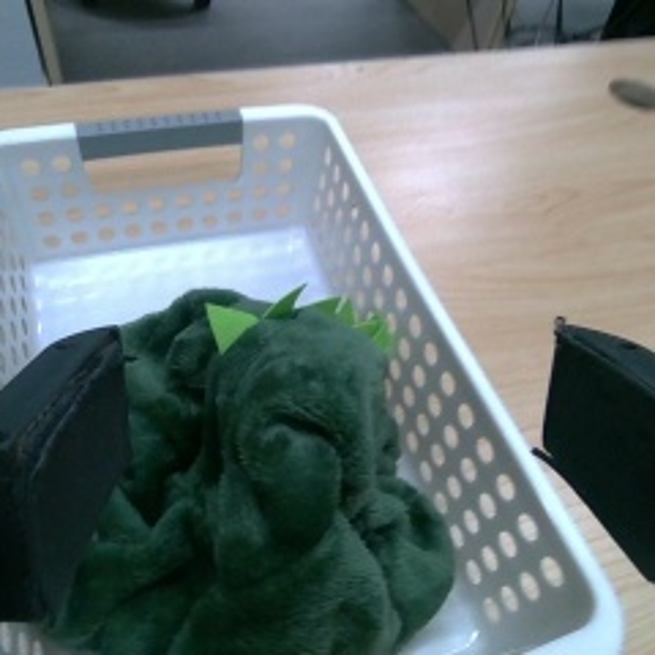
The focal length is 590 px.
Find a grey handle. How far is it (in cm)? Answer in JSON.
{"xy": [159, 132], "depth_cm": 28.3}
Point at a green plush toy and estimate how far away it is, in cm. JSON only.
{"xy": [271, 478], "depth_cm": 15.1}
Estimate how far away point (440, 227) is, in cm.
36.6
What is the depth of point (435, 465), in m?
0.238
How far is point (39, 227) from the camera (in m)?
0.300
